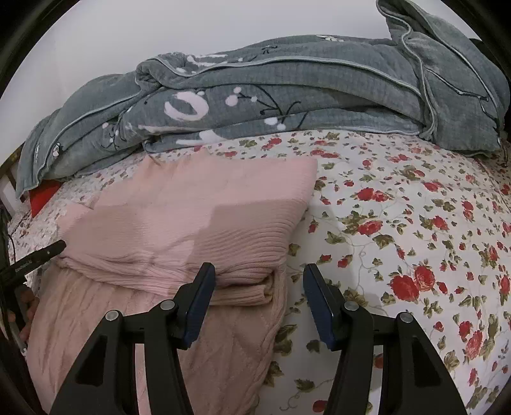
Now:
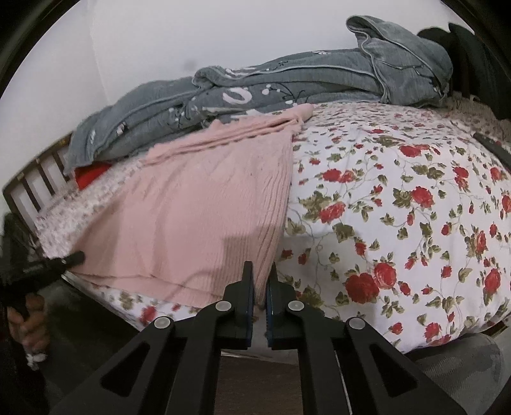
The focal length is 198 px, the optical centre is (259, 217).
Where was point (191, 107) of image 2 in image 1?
[125, 124]
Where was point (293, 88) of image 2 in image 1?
[281, 97]
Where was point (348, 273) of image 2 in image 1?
moved
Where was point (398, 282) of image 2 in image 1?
moved
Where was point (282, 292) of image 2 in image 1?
on the gripper
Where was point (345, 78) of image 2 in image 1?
[375, 89]
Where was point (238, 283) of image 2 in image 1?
on the gripper
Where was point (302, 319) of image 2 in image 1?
on the gripper
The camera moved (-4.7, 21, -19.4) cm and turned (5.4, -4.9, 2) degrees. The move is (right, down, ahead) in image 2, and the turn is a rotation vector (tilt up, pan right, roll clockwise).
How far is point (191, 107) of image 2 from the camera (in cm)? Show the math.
In image 1: (125, 124)
Lens distortion: too large to triangulate
Estimated depth ≈ 57.3 cm
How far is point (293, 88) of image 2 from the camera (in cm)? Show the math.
In image 1: (281, 97)
Lens distortion: too large to triangulate
Estimated depth ≈ 49.1 cm
